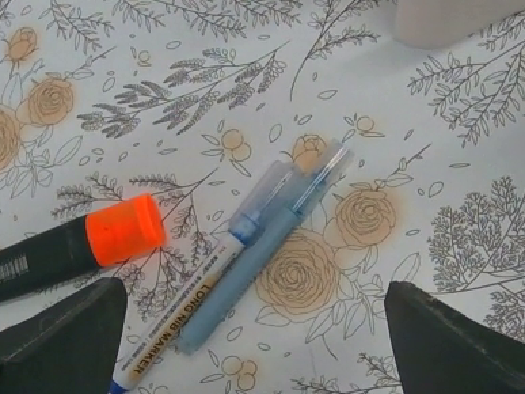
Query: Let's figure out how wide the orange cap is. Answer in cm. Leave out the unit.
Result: 3.5
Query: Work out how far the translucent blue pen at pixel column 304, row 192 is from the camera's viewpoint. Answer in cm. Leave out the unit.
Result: 24.1
